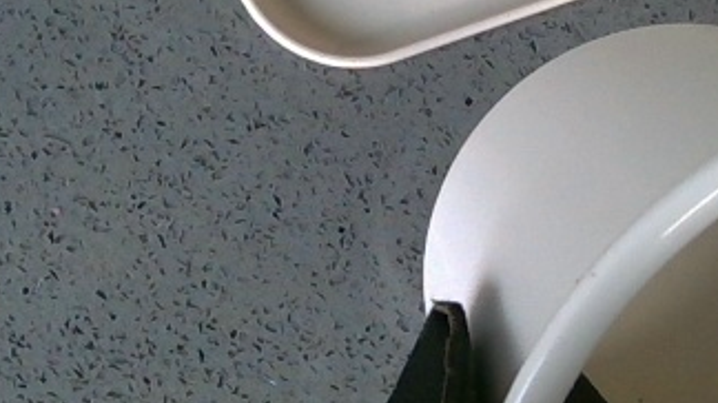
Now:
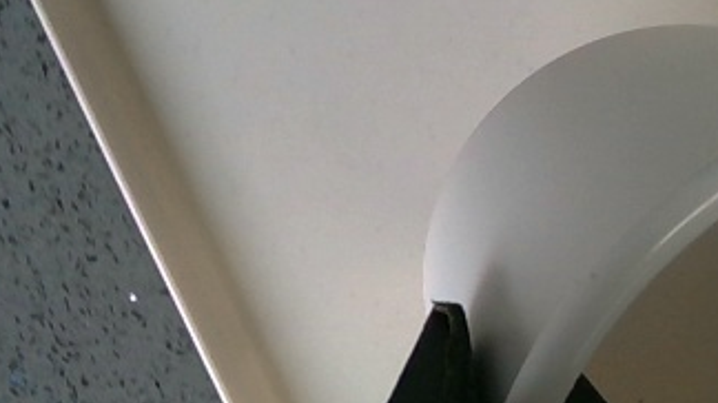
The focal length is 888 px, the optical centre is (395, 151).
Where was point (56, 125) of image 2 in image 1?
out of view
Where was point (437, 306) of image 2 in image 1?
on the gripper
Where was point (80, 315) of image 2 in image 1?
out of view
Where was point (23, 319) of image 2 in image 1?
out of view
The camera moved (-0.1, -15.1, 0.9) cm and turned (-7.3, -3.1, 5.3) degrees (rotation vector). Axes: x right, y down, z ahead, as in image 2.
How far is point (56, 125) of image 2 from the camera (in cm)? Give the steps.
Match in image 1: out of view, so can't triangulate
Depth by eye ≈ 22.9 cm
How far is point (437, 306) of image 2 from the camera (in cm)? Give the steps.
Match in image 1: it moves with the camera, so can't triangulate
Depth by eye ≈ 9.8 cm
